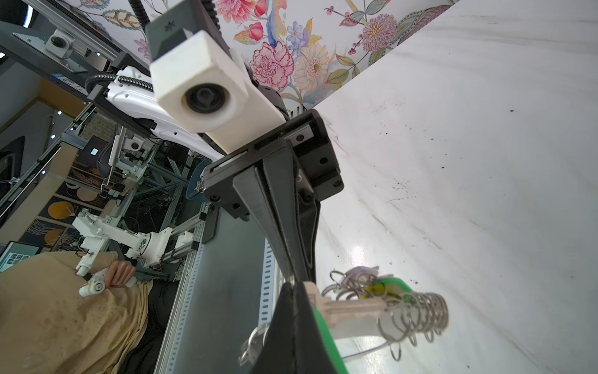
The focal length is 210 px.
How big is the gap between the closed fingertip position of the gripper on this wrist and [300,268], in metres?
0.017

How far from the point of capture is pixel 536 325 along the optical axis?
20.9 cm

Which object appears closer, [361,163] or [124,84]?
[124,84]

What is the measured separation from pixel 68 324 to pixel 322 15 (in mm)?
1193

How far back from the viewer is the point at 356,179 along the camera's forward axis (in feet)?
1.419

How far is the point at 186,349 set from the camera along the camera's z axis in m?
0.560

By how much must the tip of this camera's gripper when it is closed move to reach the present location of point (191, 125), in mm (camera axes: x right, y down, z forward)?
(-49, -75, 11)

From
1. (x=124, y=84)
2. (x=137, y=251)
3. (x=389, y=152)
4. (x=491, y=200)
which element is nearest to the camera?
(x=491, y=200)

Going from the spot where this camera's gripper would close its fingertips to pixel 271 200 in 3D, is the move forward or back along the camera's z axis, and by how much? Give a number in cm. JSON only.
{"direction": "forward", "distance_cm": 3.6}

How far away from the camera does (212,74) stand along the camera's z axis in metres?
0.086

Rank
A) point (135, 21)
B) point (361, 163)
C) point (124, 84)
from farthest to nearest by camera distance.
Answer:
point (135, 21)
point (361, 163)
point (124, 84)

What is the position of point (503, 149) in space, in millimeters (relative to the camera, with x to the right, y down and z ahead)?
(294, -35, 289)

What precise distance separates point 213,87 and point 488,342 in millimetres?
346

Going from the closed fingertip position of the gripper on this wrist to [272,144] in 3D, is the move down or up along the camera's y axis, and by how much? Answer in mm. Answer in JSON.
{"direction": "up", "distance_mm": 72}

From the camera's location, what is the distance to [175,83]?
0.086 meters

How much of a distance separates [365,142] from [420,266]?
250 mm

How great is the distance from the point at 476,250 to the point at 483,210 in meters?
0.051

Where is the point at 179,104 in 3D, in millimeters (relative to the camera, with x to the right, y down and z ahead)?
(-50, -30, 93)

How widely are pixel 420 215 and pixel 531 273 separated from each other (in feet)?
0.396

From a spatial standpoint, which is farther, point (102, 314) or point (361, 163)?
point (102, 314)

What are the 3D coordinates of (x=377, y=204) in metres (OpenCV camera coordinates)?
(0.155, 0.047, 0.378)

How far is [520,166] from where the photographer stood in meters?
0.270

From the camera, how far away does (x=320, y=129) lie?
0.503ft

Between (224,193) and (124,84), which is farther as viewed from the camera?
(124,84)

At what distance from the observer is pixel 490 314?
232 mm

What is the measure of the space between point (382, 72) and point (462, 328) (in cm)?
49.4

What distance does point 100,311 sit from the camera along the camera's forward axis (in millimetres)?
763
